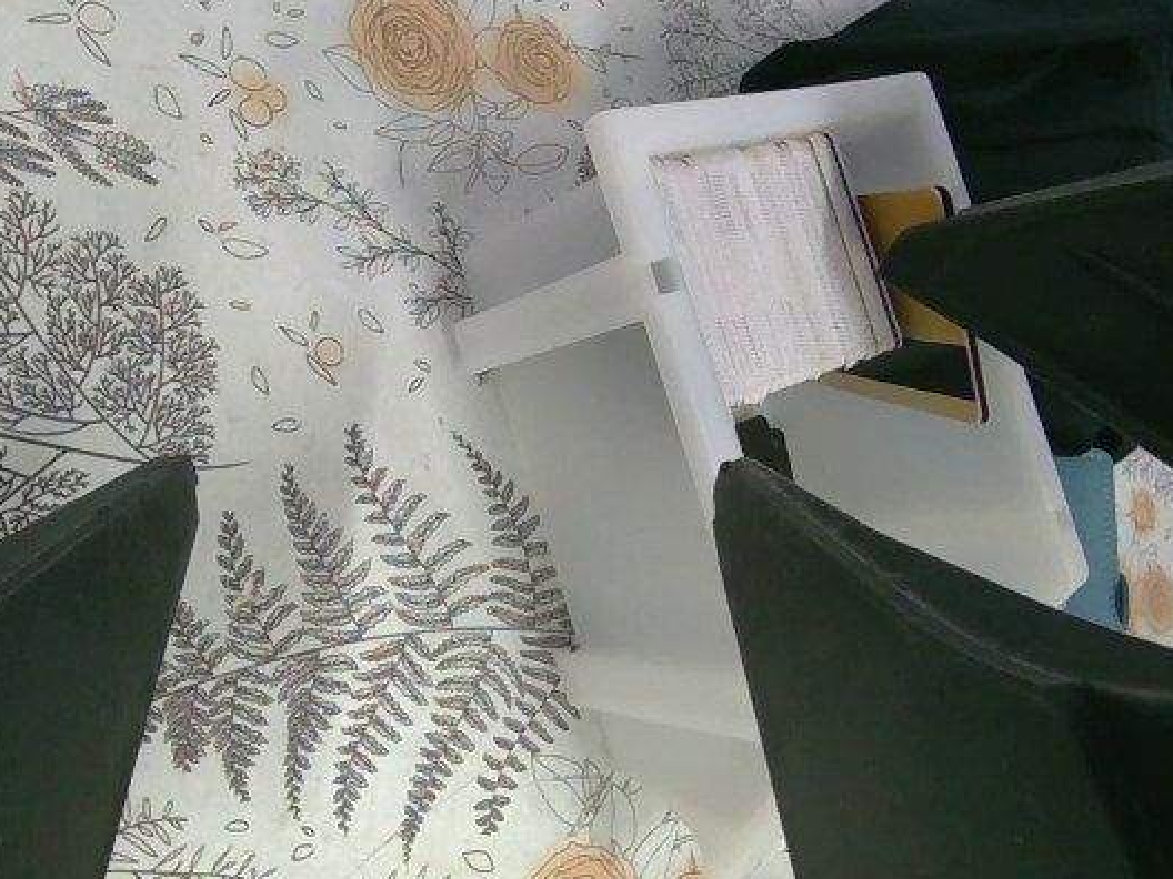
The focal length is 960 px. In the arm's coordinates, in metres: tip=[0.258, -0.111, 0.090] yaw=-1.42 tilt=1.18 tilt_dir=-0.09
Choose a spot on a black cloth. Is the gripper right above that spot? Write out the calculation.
Black cloth: at (1058, 43)
Where the gripper would land: (277, 515)
Error right in the picture ≈ 0.213 m
Error up in the picture ≈ 0.147 m
Picture right, in the arm's axes = (cos(yaw), sin(yaw)) = (cos(-1.42), sin(-1.42)) = (0.150, -0.989)
Picture up, in the arm's axes = (-sin(yaw), cos(yaw)) = (0.989, 0.150)
Move = error right × picture right + error up × picture up = 0.213 × (0.150, -0.989) + 0.147 × (0.989, 0.150) = (0.177, -0.189) m
New position = tip + move = (0.258, -0.111) + (0.177, -0.189) = (0.435, -0.300) m
Distance to move = √(0.177² + (-0.189)²) = 0.259 m
Lined up (within 0.02 m)? 0.259 ≥ 0.02, so no
